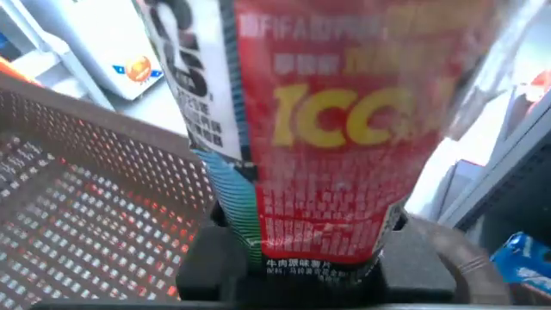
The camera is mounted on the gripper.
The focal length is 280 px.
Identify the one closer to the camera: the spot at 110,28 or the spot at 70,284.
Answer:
the spot at 70,284
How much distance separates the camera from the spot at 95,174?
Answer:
30.1 cm
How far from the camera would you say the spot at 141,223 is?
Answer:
26.3 cm
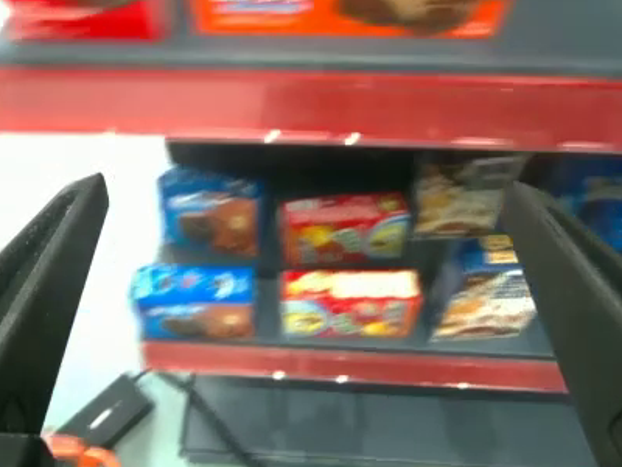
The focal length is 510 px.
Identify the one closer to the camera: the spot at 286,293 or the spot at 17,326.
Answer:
the spot at 17,326
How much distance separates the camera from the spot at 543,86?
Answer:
27.6 cm
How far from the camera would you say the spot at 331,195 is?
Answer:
60.6 cm
